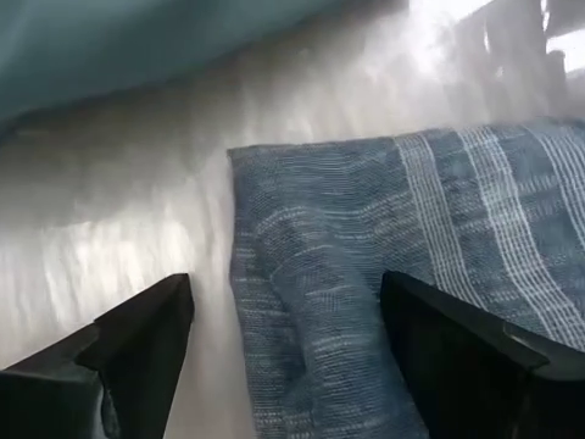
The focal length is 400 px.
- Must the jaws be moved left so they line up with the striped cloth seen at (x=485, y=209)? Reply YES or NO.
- NO
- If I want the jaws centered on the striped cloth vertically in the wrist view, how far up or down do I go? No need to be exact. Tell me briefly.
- Jog 24 mm up.
